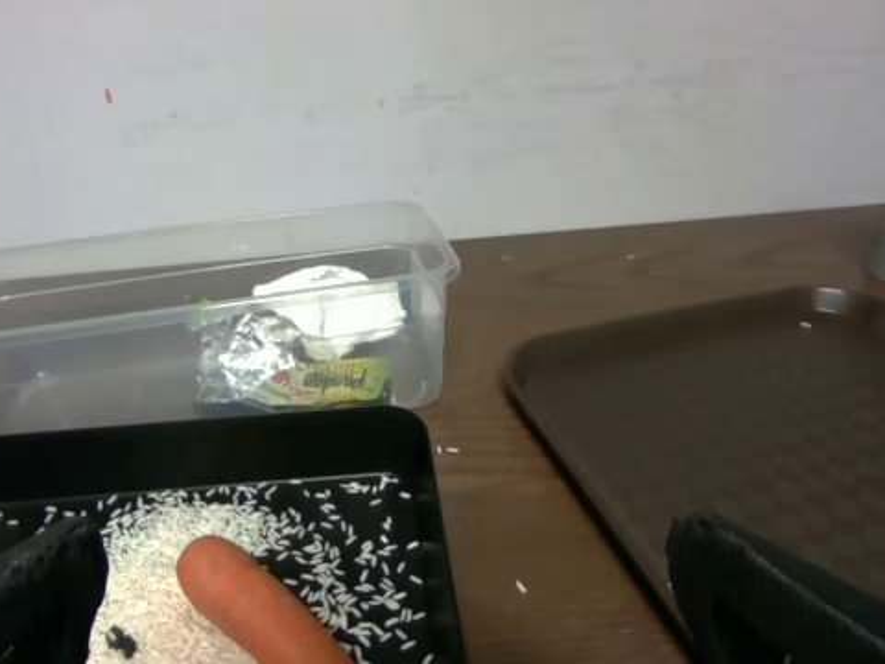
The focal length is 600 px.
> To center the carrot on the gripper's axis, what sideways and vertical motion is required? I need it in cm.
Left: 6.1 centimetres, then down: 12.5 centimetres
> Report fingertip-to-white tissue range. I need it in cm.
24.3 centimetres
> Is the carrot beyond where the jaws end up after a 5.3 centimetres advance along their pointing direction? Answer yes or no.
Yes
